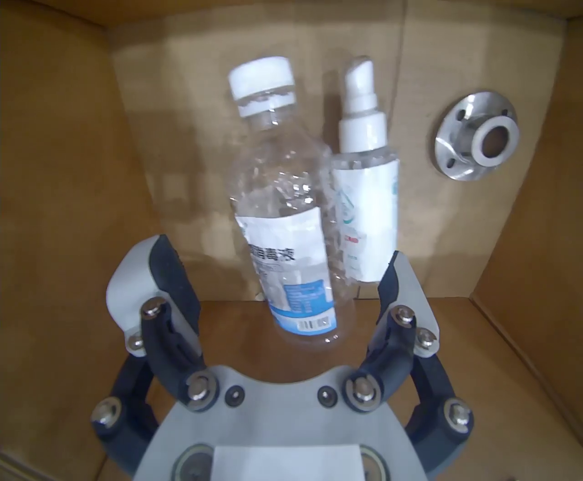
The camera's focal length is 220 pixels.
**Question:** Find how much deeper the surface at (x=499, y=248) is than the white spray bottle seen at (x=366, y=191) in this image. [cm] Answer in a sentence.
**Answer:** My estimate is 4.9 cm.

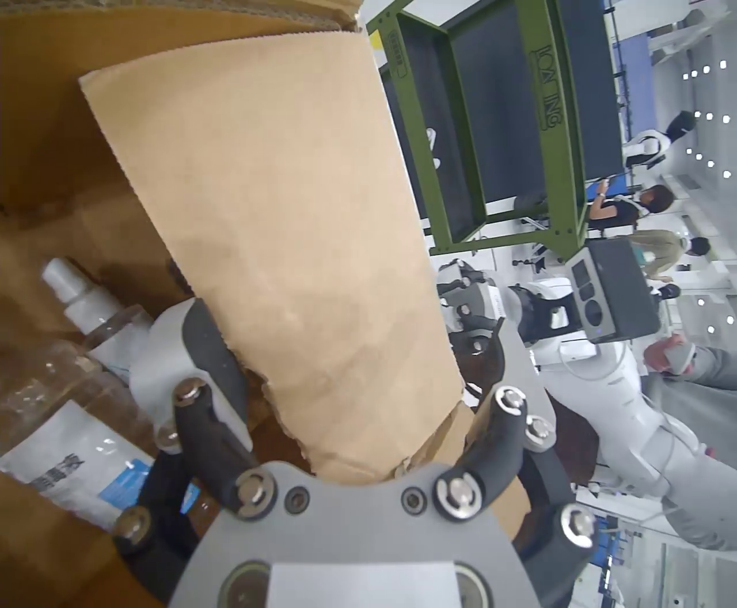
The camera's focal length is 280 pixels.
**Question:** Find how much deeper the surface at (x=68, y=320) is than the surface at (x=297, y=284) in this image. [cm] Answer in a sentence.
**Answer:** My estimate is 4.3 cm.

